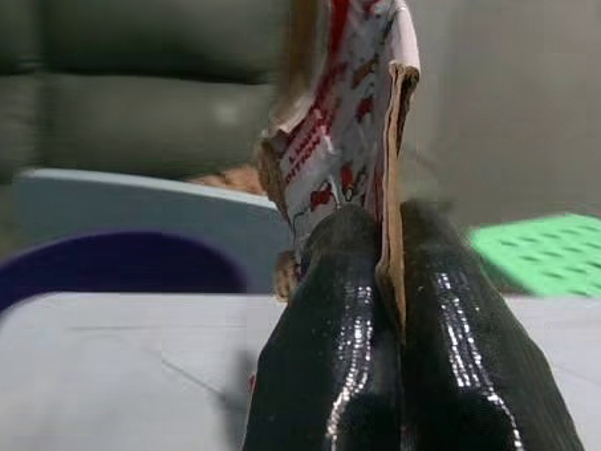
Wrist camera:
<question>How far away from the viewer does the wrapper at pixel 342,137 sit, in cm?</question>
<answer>That's 16.1 cm.</answer>
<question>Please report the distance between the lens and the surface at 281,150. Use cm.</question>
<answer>I'd estimate 20.0 cm.</answer>
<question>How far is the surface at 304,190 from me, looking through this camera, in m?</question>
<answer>About 0.181 m.</answer>
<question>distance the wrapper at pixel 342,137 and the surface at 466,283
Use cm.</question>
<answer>Approximately 10.0 cm.</answer>
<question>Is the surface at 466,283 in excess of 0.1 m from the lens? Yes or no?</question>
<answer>No.</answer>
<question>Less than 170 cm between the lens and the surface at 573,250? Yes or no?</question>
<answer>Yes.</answer>
